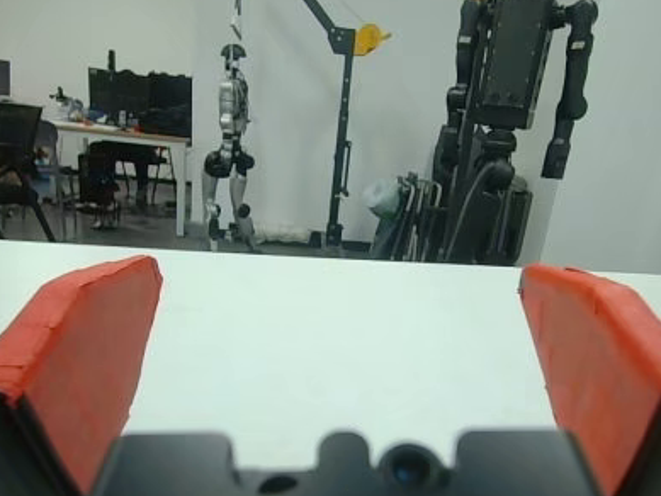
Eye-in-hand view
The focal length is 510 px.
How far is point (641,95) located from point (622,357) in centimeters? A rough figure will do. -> 279 centimeters
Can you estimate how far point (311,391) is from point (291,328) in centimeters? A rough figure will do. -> 11 centimeters
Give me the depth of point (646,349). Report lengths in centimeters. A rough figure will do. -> 8 centimeters
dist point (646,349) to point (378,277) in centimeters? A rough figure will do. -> 52 centimeters
